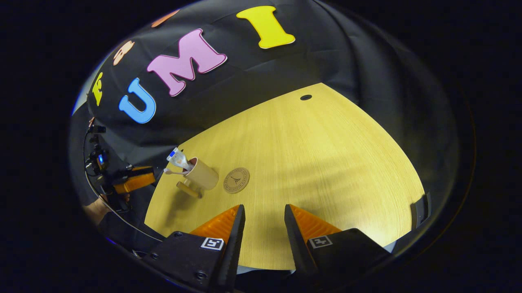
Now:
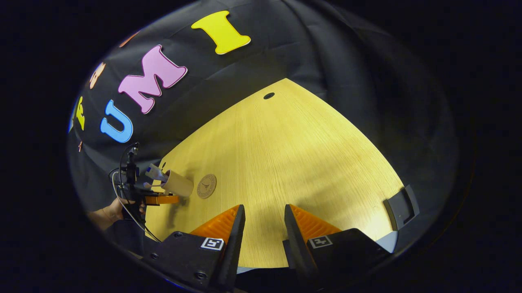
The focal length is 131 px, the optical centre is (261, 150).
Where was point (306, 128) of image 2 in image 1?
[348, 134]
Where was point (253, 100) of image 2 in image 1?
[288, 99]
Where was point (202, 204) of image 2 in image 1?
[229, 199]
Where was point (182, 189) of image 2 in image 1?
[206, 180]
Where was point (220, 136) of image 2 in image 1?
[253, 130]
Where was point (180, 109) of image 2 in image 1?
[211, 97]
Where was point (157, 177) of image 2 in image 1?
[180, 163]
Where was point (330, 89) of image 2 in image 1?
[364, 100]
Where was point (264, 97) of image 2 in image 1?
[301, 98]
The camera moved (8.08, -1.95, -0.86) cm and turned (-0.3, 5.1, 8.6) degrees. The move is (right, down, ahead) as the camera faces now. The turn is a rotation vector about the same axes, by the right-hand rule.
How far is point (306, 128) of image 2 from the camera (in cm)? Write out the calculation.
Match in image 1: (348, 134)
Lens distortion: too large to triangulate
Depth by eye ~ 32.5 cm
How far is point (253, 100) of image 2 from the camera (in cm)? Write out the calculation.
Match in image 1: (288, 99)
Lens distortion: too large to triangulate
Depth by eye ~ 61.0 cm
